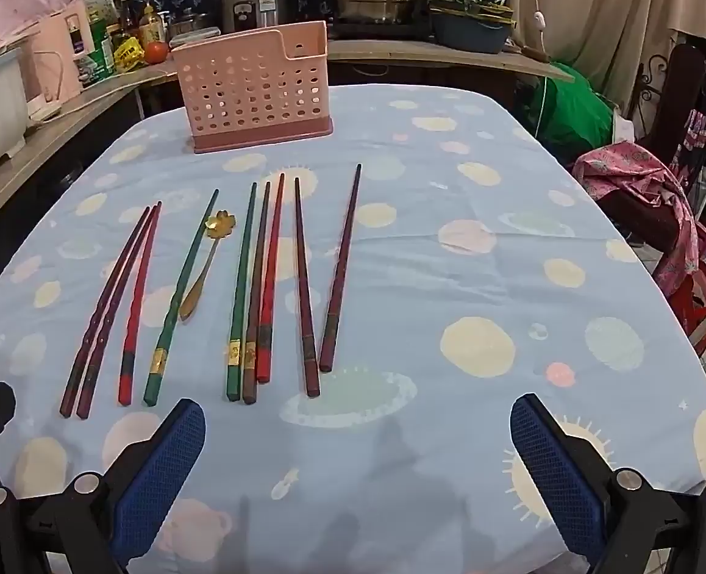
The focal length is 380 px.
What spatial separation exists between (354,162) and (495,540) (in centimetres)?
36.1

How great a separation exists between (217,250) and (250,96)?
222 millimetres

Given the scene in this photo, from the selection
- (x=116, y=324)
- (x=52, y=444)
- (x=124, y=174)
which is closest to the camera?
(x=52, y=444)

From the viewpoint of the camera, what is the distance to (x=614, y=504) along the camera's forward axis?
5.7cm

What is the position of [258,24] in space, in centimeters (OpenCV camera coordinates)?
(-27.9, -77.1, 89.1)

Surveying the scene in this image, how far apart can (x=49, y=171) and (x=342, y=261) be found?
2.393 feet

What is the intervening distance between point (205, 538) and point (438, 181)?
34.9 centimetres

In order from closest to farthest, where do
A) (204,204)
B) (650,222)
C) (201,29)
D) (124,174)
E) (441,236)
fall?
(441,236) → (204,204) → (124,174) → (650,222) → (201,29)

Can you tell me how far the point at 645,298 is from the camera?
24.4 centimetres

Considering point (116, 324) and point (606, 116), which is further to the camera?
point (606, 116)

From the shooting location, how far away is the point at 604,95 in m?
1.103

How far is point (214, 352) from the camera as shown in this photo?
0.228 meters

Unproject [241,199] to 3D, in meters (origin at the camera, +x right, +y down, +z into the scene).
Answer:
(-0.109, -0.085, 0.352)

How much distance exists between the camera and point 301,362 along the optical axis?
222 mm

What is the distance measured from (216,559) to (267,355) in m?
0.122

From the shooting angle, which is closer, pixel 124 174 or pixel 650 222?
pixel 124 174

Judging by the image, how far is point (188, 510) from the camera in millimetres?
156

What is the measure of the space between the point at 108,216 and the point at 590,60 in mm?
1599

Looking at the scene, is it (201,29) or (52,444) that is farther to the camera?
(201,29)

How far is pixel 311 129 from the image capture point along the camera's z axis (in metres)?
0.445

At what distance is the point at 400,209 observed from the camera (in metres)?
0.326

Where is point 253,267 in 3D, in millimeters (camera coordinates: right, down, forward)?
(-76, -15, 284)

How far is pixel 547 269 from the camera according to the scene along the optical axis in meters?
0.270
